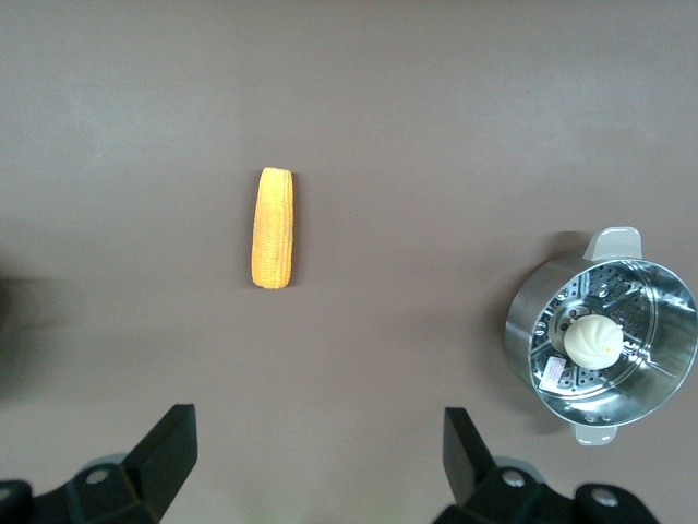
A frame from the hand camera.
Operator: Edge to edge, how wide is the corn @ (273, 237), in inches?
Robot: 2in.
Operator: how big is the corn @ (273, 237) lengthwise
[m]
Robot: 0.15m.
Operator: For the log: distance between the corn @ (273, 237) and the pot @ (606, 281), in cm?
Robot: 48cm.
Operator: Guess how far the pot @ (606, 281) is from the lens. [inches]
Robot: 24in.
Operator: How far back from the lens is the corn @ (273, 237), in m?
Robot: 0.53m.
